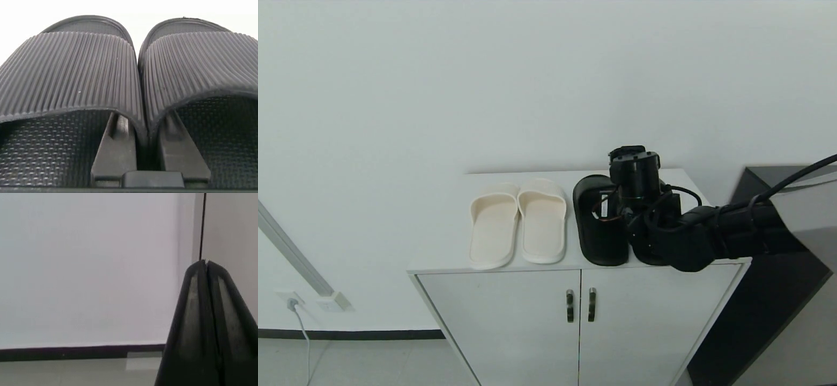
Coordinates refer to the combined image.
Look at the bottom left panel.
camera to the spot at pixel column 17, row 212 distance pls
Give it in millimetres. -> 706 millimetres
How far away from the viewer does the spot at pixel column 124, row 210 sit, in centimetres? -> 67.8 centimetres
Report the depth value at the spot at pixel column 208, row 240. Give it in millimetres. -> 358 millimetres
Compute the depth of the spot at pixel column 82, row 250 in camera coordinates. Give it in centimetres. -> 76.5 centimetres
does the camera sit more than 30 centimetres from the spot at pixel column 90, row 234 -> yes
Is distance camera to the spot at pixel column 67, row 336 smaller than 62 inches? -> yes
